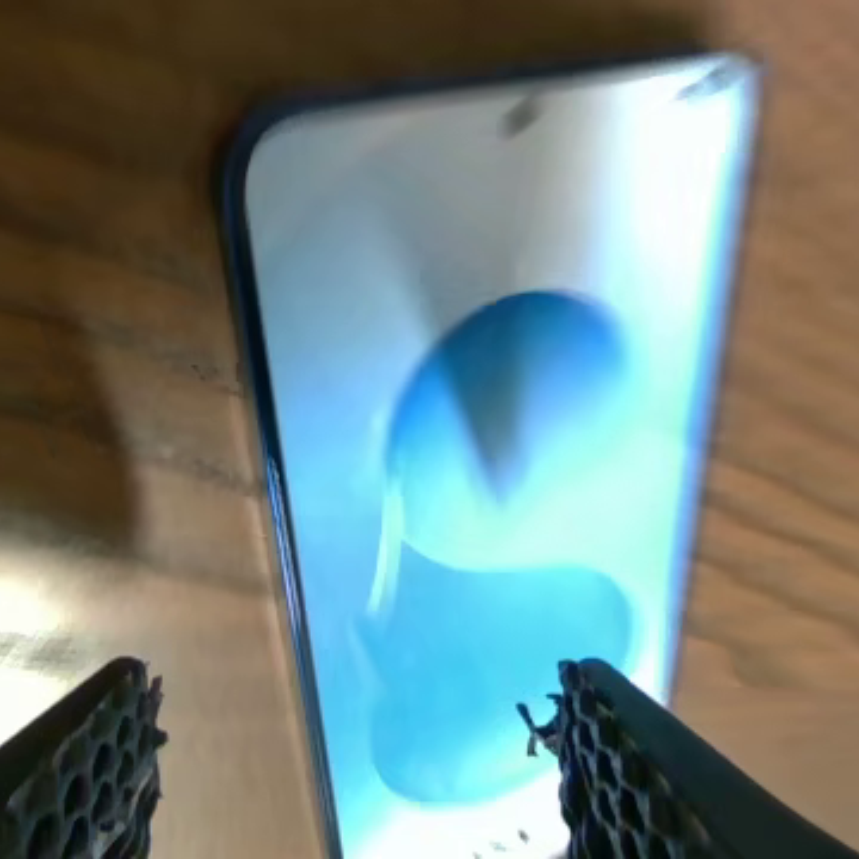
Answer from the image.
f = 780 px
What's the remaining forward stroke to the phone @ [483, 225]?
31 millimetres in the pointing direction.

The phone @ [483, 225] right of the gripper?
Yes.

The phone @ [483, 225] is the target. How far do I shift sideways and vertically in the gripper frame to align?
The gripper should go 18 millimetres to the right and 52 millimetres up.

